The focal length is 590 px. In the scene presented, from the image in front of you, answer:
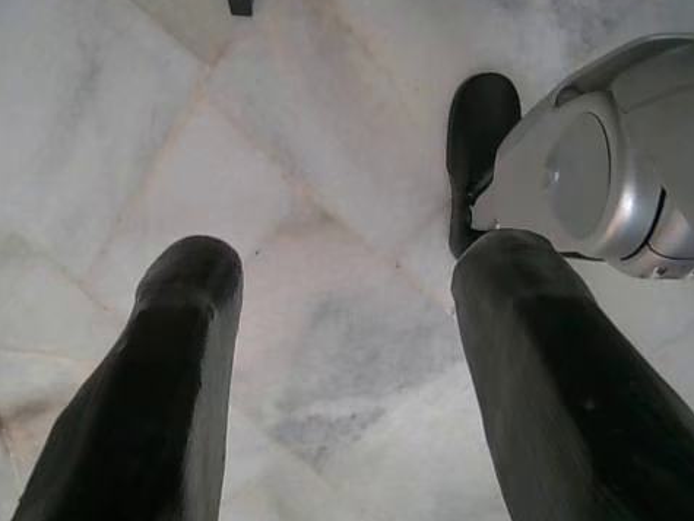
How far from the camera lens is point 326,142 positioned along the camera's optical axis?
587mm

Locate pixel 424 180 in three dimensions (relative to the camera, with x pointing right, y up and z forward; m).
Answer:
(0.077, 0.081, 0.594)

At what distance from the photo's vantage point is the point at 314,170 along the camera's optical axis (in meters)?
0.59

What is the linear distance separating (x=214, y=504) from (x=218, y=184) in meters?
0.54

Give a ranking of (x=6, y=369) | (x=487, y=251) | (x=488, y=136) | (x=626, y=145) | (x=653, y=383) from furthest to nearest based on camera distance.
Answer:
(x=6, y=369) > (x=488, y=136) > (x=626, y=145) > (x=487, y=251) > (x=653, y=383)

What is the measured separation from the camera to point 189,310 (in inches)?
2.96

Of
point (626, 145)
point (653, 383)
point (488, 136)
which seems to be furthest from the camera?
point (488, 136)

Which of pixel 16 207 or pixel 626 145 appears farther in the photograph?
pixel 16 207

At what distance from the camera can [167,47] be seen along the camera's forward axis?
1.861ft

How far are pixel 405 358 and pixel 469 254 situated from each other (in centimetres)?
54.2

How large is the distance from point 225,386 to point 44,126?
602 mm

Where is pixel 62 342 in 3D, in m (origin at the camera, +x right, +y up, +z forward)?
(-0.322, -0.093, 0.646)

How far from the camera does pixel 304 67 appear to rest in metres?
0.57

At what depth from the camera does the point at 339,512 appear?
681 mm

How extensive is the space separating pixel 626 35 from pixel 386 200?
270mm

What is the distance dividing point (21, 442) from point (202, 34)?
52.1 centimetres

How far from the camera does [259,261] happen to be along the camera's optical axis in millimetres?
615

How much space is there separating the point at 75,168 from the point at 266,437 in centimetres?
36.0

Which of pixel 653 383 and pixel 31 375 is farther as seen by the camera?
pixel 31 375

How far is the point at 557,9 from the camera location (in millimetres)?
557

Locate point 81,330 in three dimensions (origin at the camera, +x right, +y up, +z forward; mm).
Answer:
(-298, -79, 641)

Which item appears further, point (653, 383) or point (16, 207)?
point (16, 207)

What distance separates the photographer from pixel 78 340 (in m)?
0.65
